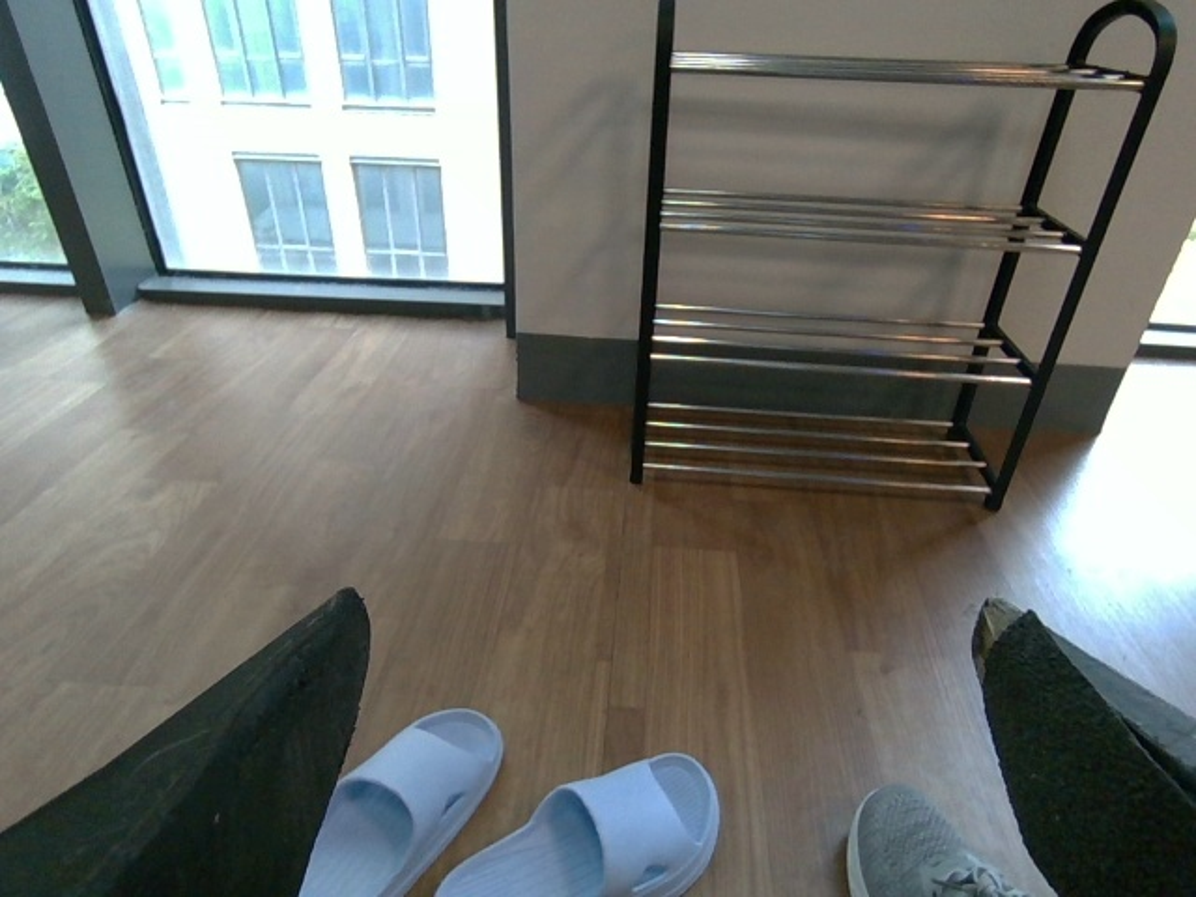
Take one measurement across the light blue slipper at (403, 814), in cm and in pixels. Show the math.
True size ≈ 9.0 cm
Edge pixels: (352, 772), (443, 847)
Size in the image = √((443 - 352)² + (847 - 772)²) = 118 px
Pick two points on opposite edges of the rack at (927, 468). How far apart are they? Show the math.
True size ≈ 48.0 cm
Edge pixels: (647, 228), (1096, 256)
Size in the image = √((1096 - 647)² + (256 - 228)²) = 450 px
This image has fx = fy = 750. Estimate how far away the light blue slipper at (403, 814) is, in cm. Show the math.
Depth = focal length · true size / size in the image = 750 · 9.0 / 118 = 57.2 cm
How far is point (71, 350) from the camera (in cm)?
135.2
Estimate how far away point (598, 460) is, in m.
1.046
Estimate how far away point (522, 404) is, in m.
1.193
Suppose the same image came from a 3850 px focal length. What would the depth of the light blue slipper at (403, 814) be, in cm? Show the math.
Depth = focal length · true size / size in the image = 3850 · 9.0 / 118 = 293.6 cm
